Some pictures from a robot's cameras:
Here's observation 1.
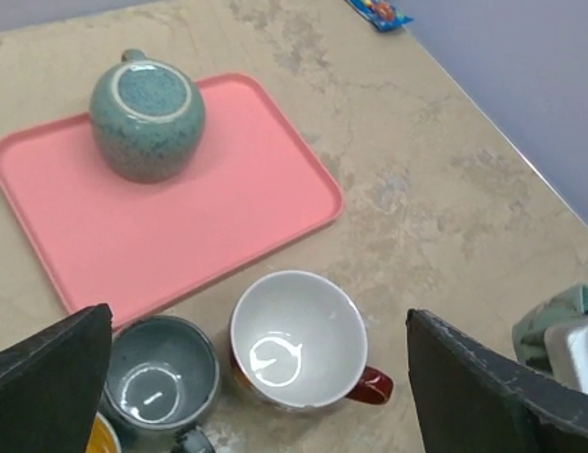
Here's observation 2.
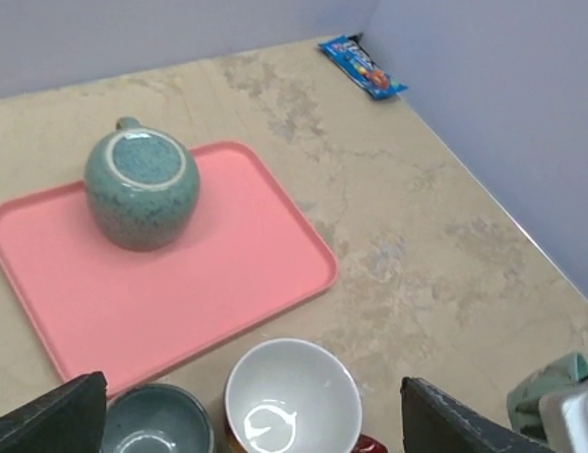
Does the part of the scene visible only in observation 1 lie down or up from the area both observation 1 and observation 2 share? down
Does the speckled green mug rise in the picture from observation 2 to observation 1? yes
